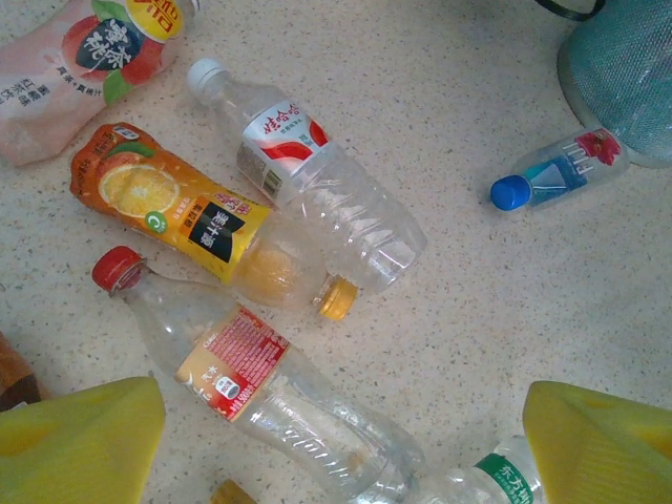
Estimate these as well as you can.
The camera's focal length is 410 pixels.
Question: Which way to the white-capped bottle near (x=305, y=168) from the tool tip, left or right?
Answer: left

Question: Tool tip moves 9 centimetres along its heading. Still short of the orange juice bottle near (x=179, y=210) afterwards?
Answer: yes

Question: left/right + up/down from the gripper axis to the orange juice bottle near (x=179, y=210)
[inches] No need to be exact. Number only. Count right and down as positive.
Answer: (-4, 1)

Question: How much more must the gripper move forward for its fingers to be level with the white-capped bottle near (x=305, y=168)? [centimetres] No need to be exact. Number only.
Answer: 22

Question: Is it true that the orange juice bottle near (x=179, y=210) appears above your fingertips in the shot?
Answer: yes

